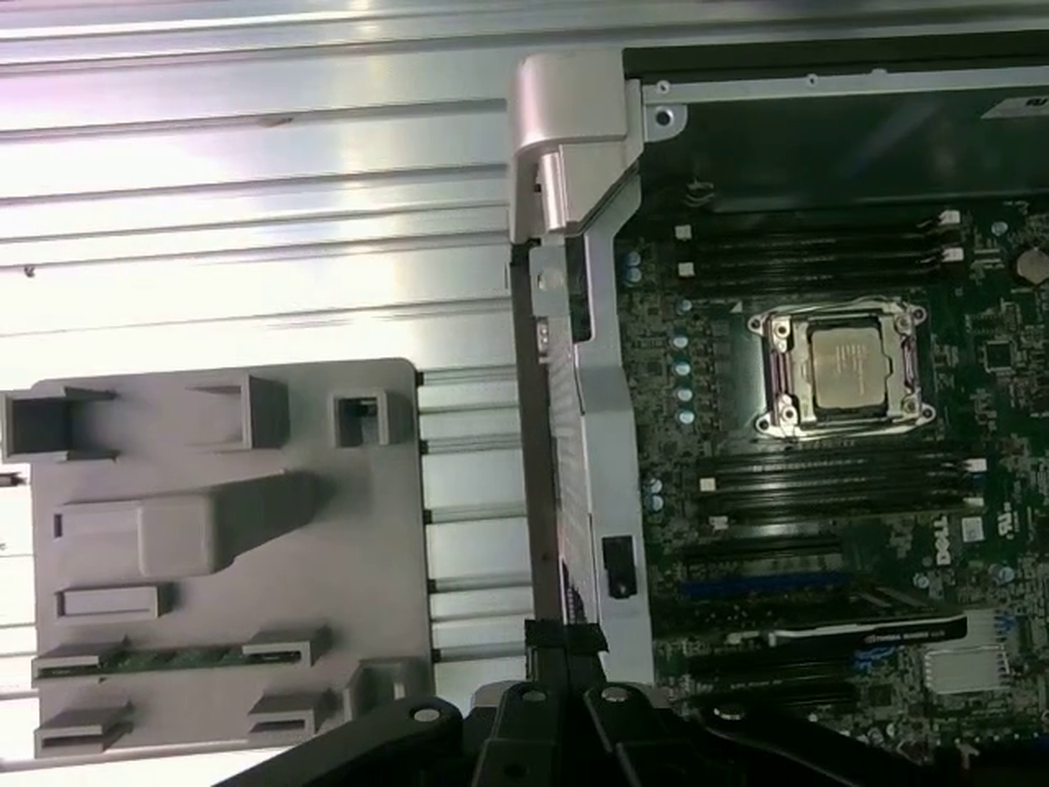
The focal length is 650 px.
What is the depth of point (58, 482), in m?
0.361
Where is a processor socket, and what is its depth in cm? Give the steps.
Location: (843, 377)
Edges: (765, 374), (916, 363)
Size in the image = sqrt((916 - 765)^2 + (374 - 363)^2) = 151 px
Real size: about 8.6 cm
Distance from the camera = focal length * real size / size in the image = 650 * 8.6 / 151 = 37.0 cm
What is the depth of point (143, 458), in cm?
36.2
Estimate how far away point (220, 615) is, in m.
0.361
